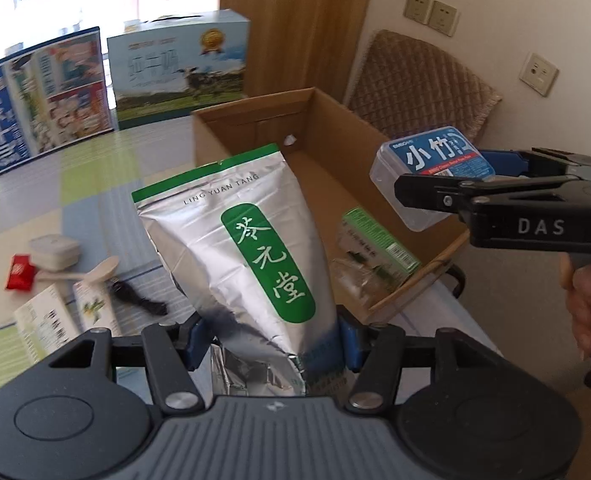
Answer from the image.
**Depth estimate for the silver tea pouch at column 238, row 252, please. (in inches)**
Close to 4.8 in.

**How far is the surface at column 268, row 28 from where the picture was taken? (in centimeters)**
67.3 cm or so.

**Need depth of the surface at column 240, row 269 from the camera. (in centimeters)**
Around 11.9 cm.

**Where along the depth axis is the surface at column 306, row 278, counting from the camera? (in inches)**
Depth: 4.8 in.

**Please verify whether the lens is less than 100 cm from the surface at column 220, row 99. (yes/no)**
yes

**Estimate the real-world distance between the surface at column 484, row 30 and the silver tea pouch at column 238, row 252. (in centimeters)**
My estimate is 84.6 cm.

